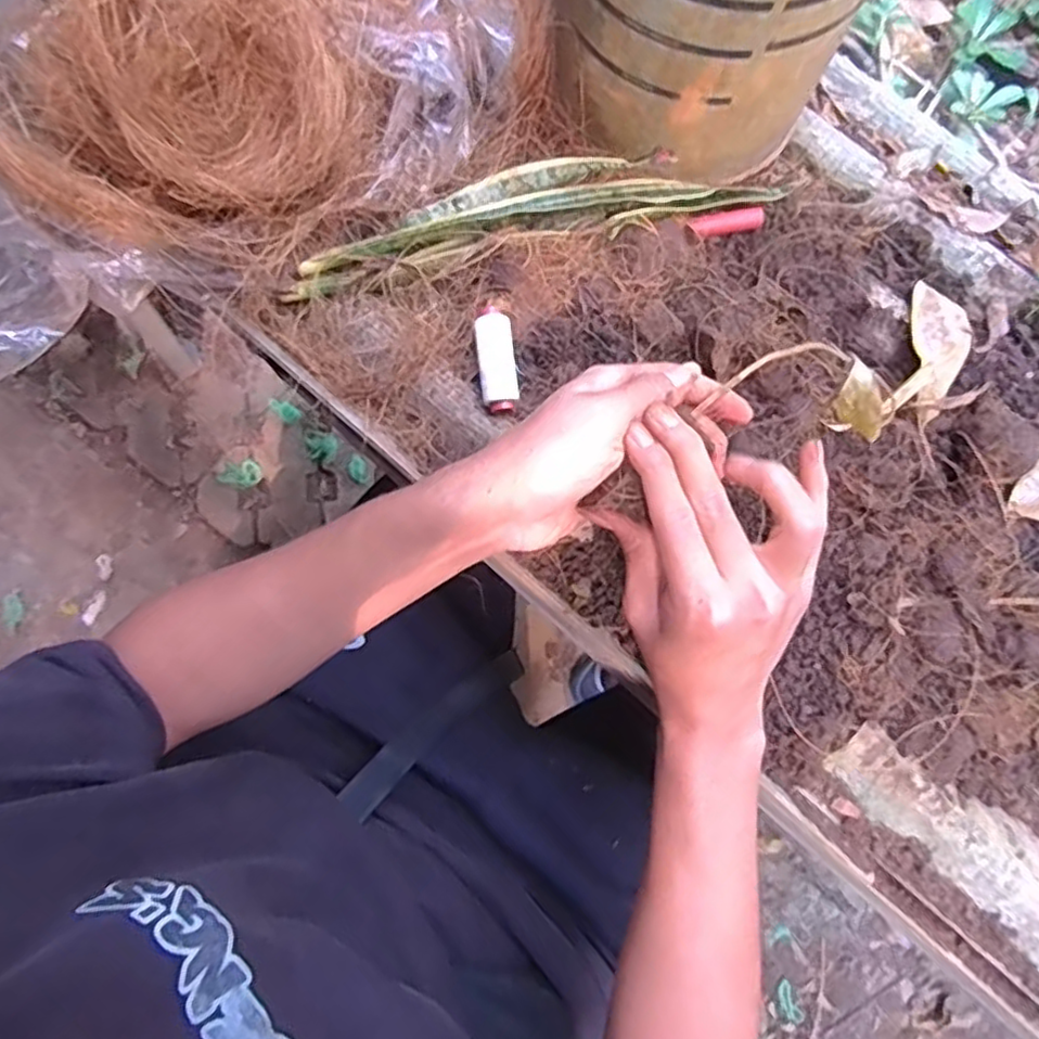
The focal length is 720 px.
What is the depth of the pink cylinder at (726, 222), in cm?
45.3
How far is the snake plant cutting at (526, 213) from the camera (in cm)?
43.6
